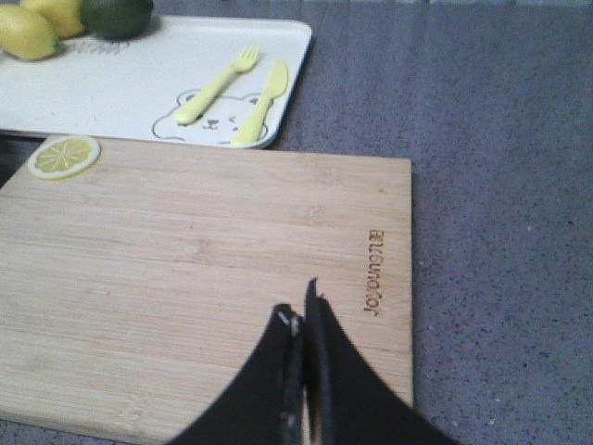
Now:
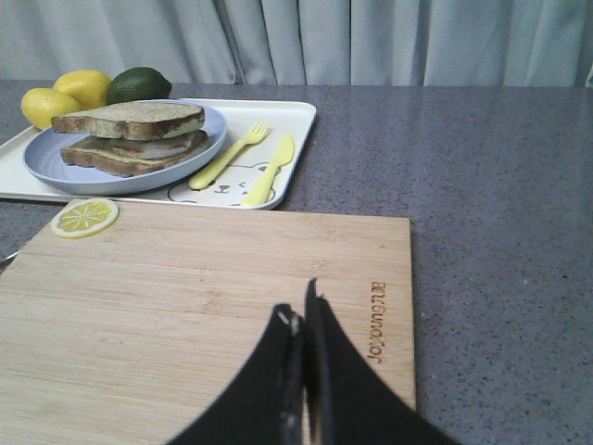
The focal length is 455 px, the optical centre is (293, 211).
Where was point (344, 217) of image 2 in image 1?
[341, 157]
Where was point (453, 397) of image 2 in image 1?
[450, 349]
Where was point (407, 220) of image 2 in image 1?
[408, 161]
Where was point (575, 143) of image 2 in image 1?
[590, 73]
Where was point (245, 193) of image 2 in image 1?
[235, 129]
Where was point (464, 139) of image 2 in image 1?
[472, 67]
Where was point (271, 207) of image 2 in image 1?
[264, 146]
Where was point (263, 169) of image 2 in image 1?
[255, 101]
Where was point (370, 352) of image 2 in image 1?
[366, 305]
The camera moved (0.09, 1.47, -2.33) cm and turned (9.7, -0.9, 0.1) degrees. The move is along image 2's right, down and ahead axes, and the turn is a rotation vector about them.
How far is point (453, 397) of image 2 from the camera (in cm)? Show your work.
Match in image 1: (450, 349)
Lens distortion: small
Corrected for the turn = (450, 349) rotated by (-9.7, 0.9, -0.1) degrees = (470, 439)
Parallax in y = 439 - 397 = 42 px
Pixels from centre = 439 - 211 = 228 px
Depth = (focal length · move down - pixels from centre · move ahead) / parallax = (455 · 1.47 - 228 · (-2.33)) / 42 = (668.85 - (-531.24)) / 42 = 1200.09 / 42 = 28.6 cm
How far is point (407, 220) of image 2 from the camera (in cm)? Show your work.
Match in image 1: (408, 161)
Lens distortion: small
Corrected for the turn = (408, 161) rotated by (-9.7, 0.9, -0.1) degrees = (415, 238)
Parallax in y = 238 - 220 = 18 px
Pixels from centre = 238 - 211 = 27 px
Depth = (focal length · move down - pixels from centre · move ahead) / parallax = (455 · 1.47 - 27 · (-2.33)) / 18 = (668.85 - (-62.91)) / 18 = 731.76 / 18 = 40.7 cm
